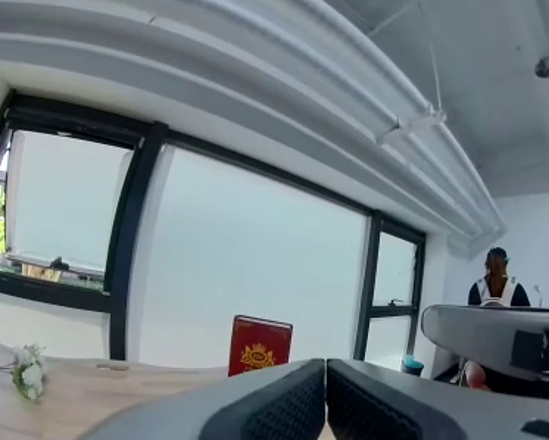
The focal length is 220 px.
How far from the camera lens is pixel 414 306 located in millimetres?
1955

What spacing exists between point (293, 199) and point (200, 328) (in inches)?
38.75

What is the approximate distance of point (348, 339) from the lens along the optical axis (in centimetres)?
156.1

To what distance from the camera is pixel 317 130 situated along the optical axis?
120.0 centimetres

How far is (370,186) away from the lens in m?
1.38

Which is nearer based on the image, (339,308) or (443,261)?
(339,308)

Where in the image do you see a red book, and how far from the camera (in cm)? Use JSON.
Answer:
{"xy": [261, 345], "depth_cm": 56.0}

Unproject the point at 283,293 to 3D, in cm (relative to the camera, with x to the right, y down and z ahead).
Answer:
(4.8, 47.4, 138.3)

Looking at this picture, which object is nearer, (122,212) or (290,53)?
(290,53)

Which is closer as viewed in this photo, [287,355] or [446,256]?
[287,355]

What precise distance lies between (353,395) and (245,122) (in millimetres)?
1105

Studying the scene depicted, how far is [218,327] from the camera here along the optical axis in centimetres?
117.7

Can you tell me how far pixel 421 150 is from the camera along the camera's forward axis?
116.7 cm

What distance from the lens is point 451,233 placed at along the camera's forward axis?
199.6cm

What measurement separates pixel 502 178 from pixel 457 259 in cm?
147.6

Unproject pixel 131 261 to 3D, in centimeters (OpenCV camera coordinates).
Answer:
(-67.0, 17.2, 97.2)

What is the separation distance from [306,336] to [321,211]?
36.04 inches

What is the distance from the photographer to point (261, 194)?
1407 millimetres
